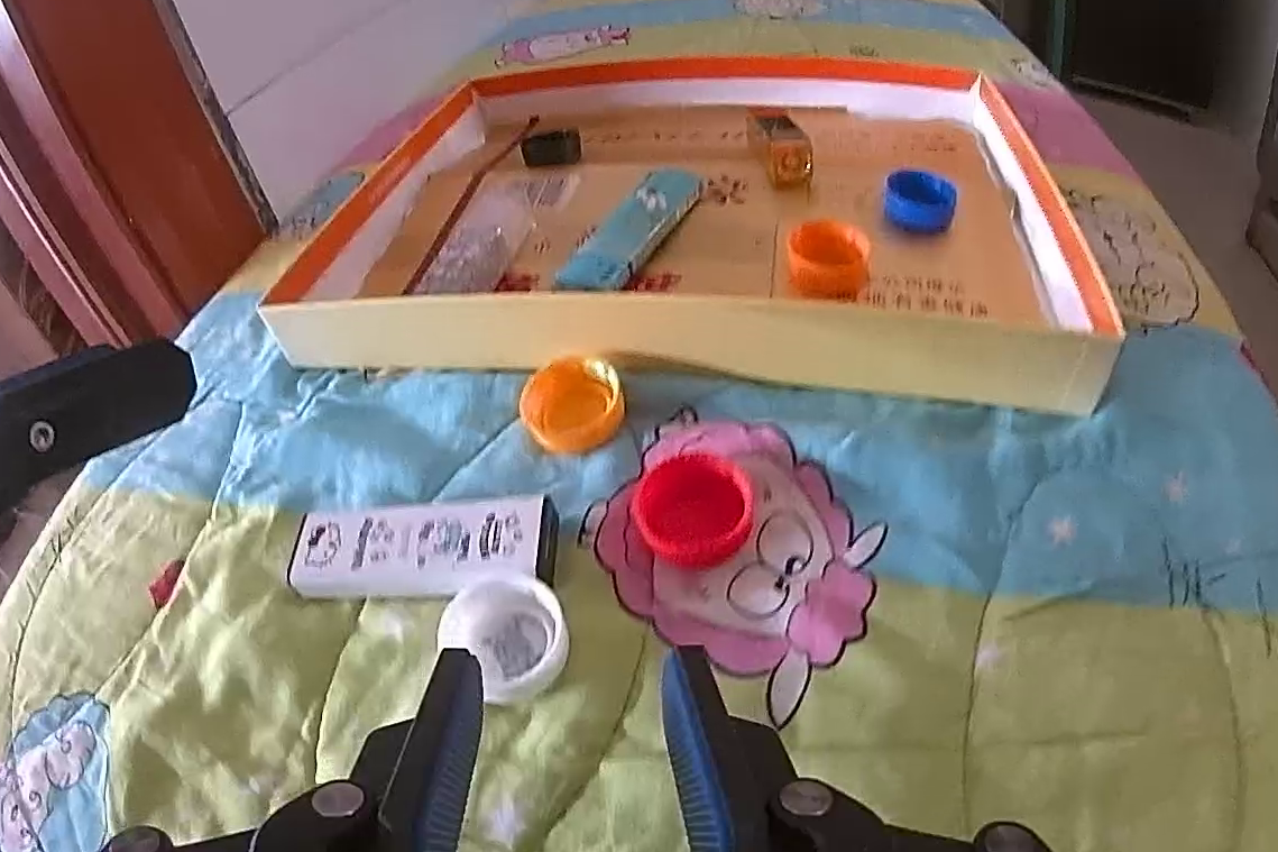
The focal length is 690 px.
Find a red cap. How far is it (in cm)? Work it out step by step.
Position in the image: (693, 502)
Endpoints: (642, 537), (749, 483)
Size in pixels = √((749 − 642)² + (537 − 483)²) = 120 px
Physical size ≈ 3.1 cm
Depth = focal length × physical size ÷ size in pixels = 690 × 3.1 ÷ 120 = 17.8 cm
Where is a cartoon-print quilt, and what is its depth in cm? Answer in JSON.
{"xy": [1086, 629], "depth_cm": 13.5}
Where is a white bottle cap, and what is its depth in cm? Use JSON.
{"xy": [506, 619], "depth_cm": 16.6}
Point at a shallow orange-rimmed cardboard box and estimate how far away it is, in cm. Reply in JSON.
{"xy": [781, 340], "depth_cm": 18.9}
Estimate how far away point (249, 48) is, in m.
0.32
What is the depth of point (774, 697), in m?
0.15
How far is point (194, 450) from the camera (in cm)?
24.9
